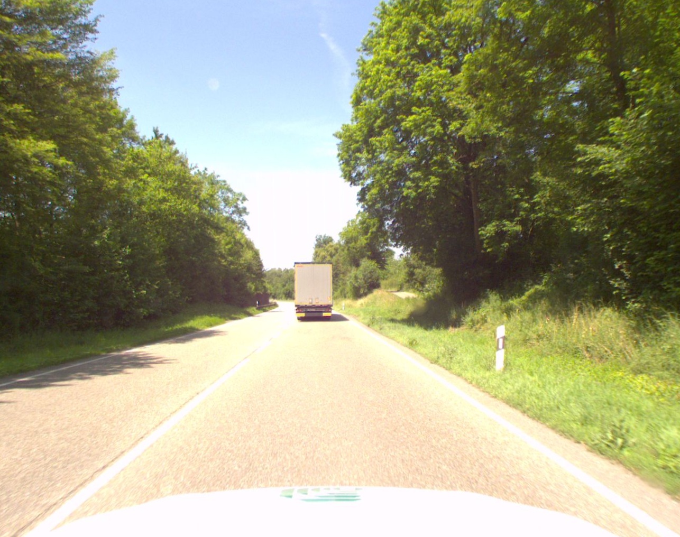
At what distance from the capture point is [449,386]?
890cm

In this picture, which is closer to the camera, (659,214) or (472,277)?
(659,214)

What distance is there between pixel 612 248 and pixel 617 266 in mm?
440

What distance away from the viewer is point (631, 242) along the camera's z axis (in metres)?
11.7

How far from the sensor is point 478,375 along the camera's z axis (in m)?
9.08

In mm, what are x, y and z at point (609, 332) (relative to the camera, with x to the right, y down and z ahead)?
(5652, 1343, 11092)

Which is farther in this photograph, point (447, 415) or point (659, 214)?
point (659, 214)

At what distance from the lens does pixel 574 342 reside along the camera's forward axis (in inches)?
484

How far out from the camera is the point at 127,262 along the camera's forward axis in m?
26.4

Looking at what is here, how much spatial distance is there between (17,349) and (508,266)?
78.2 feet

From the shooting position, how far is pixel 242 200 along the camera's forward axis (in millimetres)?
60243

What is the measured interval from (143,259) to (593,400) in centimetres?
2674

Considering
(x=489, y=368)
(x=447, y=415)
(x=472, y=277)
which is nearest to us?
(x=447, y=415)

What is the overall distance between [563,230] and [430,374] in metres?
9.27

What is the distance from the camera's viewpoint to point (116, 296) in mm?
25125

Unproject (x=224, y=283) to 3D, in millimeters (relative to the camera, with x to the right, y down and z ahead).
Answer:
(-13431, 1698, 58558)

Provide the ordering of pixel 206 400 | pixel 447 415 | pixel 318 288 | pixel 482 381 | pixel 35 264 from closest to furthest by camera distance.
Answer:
pixel 447 415 → pixel 206 400 → pixel 482 381 → pixel 35 264 → pixel 318 288

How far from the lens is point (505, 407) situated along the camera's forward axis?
7.10m

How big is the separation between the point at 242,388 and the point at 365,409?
2.61m

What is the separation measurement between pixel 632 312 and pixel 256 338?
13668mm

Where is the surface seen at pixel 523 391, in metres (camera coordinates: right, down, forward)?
(2.62, 1.76, 7.49)

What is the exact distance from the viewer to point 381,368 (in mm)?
11144

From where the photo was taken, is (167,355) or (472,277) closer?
(167,355)
